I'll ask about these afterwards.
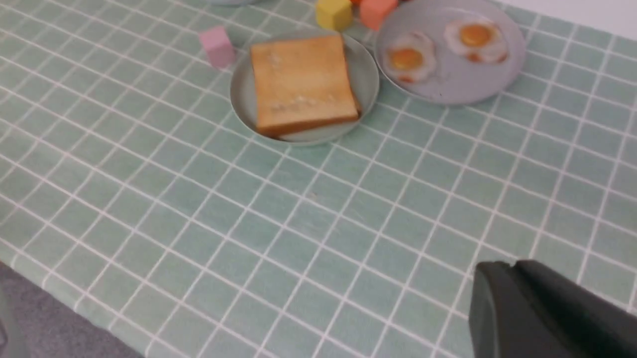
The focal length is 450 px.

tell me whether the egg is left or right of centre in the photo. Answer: right
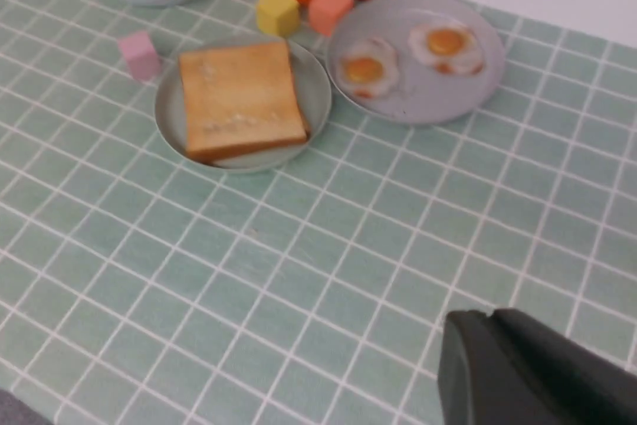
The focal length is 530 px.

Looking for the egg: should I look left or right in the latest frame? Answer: right
